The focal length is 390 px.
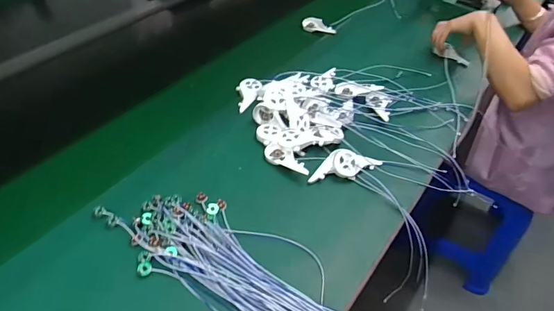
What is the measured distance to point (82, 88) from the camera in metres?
1.33

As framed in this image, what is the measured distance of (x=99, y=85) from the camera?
1.36 m

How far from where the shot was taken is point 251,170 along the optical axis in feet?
2.14

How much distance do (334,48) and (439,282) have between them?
1033 millimetres

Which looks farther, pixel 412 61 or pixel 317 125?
pixel 412 61

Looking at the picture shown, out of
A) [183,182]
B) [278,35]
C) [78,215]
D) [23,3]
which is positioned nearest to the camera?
[78,215]

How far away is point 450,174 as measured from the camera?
0.73 metres

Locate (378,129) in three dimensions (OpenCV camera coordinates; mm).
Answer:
(191, -49, 732)

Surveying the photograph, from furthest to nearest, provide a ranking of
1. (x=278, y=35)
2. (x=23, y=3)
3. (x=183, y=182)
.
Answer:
(x=23, y=3) > (x=278, y=35) > (x=183, y=182)

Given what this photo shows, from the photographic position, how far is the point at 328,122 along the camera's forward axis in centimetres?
71.5

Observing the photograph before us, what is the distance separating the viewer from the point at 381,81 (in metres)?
0.84

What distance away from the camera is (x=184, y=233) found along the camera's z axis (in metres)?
0.54

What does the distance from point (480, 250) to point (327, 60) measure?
872 millimetres

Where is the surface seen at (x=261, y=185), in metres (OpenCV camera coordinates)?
(-0.026, 0.050, 0.642)

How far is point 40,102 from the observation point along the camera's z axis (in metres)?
1.26

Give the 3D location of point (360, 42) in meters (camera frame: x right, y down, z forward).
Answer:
(0.202, -0.273, 0.942)

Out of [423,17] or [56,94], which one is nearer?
[423,17]

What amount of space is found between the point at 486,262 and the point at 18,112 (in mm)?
1586

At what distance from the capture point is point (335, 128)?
697mm

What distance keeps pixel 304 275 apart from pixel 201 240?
0.15m

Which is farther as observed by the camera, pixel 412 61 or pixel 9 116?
pixel 9 116

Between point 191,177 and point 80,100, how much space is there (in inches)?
35.97

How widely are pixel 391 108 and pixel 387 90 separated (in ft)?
0.21
